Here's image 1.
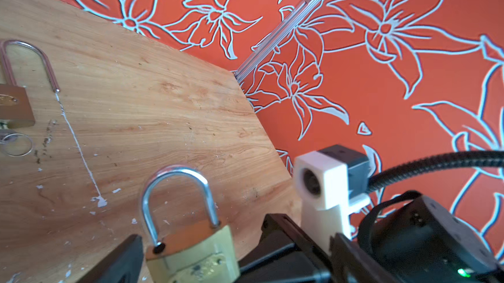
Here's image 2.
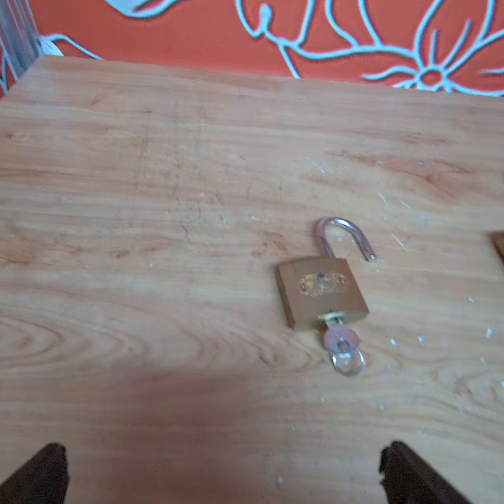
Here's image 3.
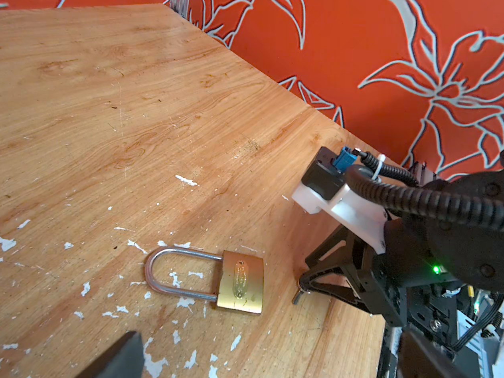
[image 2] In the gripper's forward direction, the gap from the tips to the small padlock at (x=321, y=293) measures 12 centimetres.
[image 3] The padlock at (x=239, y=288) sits 18 centimetres from the gripper's fingertips.
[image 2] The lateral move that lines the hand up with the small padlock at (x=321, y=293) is 6 centimetres right.
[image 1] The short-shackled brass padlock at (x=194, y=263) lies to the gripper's left.
